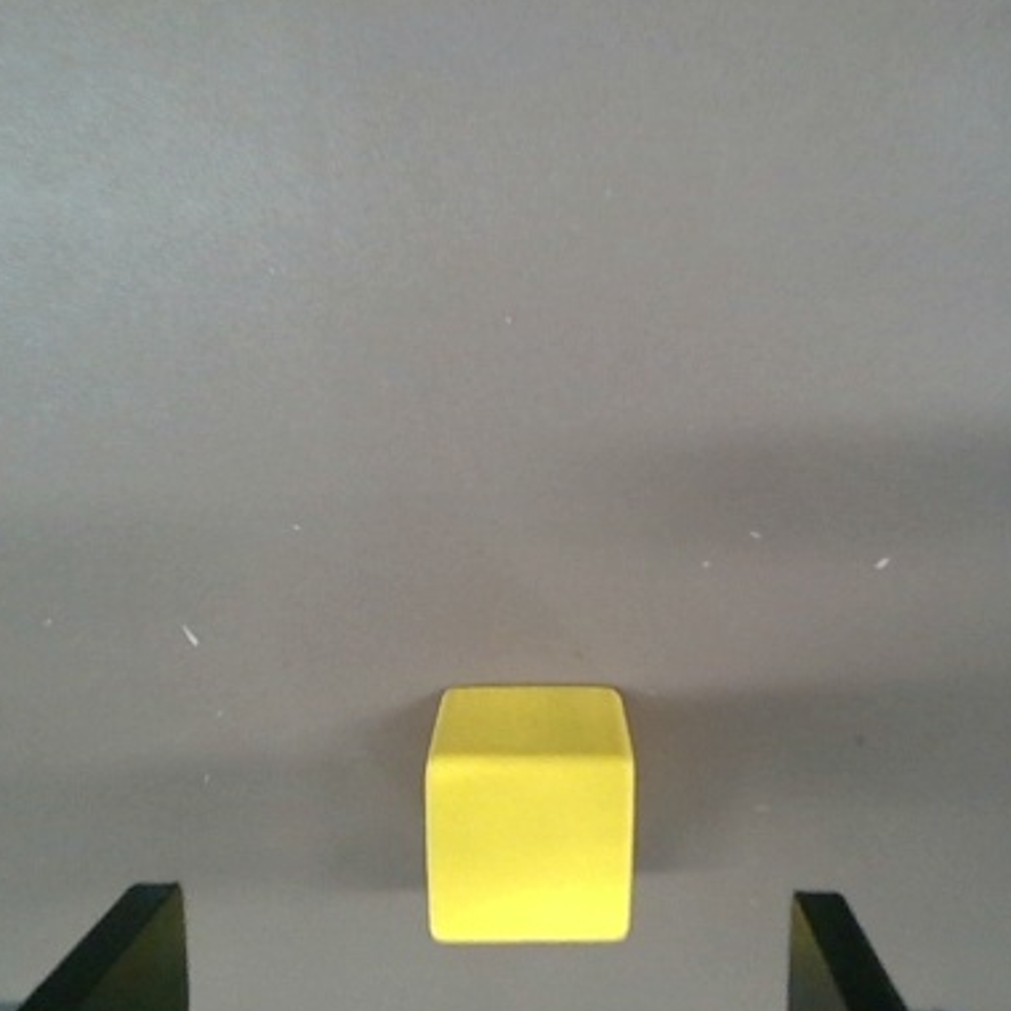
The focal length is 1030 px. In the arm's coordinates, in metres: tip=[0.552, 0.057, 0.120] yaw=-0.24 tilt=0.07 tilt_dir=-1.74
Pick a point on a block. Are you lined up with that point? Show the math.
Block: pixel (530, 815)
Where the gripper would land: (519, 671)
Error right in the picture ≈ 0.004 m
Error up in the picture ≈ -0.022 m
Picture right, in the arm's axes = (cos(yaw), sin(yaw)) = (cos(-0.24), sin(-0.24)) = (0.971, -0.238)
Picture up, in the arm's axes = (-sin(yaw), cos(yaw)) = (0.238, 0.971)
Move = error right × picture right + error up × picture up = 0.004 × (0.971, -0.238) + (-0.022) × (0.238, 0.971) = (-0.001, -0.022) m
Goal = tip + move = (0.552, 0.057) + (-0.001, -0.022) = (0.551, 0.035) m
Length of the move = √((-0.001)² + (-0.022)²) = 0.022 m
Lined up (within 0.02 m)? 0.022 ≥ 0.02, so no
